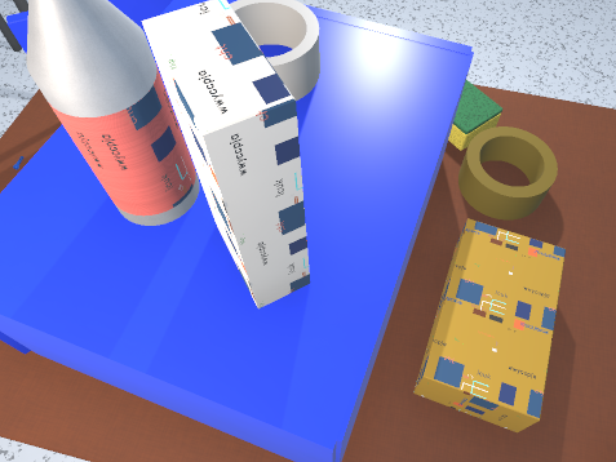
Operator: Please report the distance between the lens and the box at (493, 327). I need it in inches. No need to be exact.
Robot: 18 inches.
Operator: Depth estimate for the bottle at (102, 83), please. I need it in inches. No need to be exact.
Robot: 11 inches.
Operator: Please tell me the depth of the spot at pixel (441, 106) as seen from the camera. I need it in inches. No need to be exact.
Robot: 18 inches.
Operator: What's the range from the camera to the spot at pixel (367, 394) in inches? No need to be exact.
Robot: 20 inches.
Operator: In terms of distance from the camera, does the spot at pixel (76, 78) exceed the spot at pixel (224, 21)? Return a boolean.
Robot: True
